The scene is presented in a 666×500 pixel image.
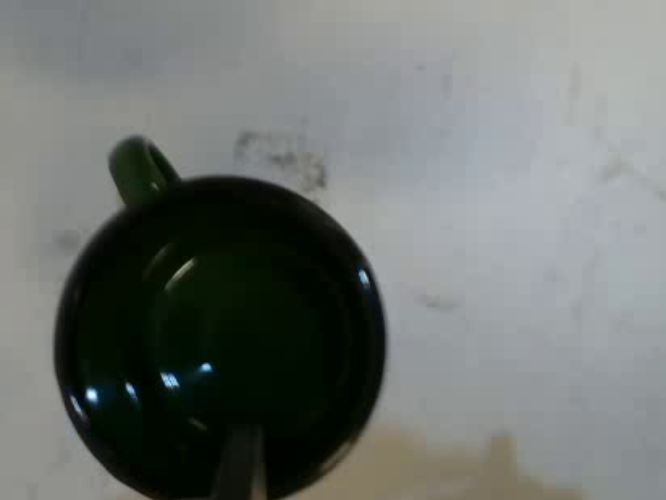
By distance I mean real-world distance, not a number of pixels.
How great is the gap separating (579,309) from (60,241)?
181mm

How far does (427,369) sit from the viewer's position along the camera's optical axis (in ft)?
1.097

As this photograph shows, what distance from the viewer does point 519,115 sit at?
340mm

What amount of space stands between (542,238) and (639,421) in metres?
0.069

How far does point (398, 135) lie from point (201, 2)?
0.276 ft

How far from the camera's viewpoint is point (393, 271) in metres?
0.338

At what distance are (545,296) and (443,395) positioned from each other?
0.048 meters

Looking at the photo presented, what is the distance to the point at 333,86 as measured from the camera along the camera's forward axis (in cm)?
34.4

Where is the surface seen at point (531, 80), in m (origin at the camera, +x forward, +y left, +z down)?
(0.341, -0.068, -0.058)

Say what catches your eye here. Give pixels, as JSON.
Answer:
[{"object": "green mug", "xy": [219, 337]}]

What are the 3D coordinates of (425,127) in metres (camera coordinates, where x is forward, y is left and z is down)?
(0.341, -0.032, -0.043)

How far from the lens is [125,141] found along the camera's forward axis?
28.8 centimetres

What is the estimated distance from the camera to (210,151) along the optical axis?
13.53 inches

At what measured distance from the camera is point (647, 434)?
33.0cm

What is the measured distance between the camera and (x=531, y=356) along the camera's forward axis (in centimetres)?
33.3
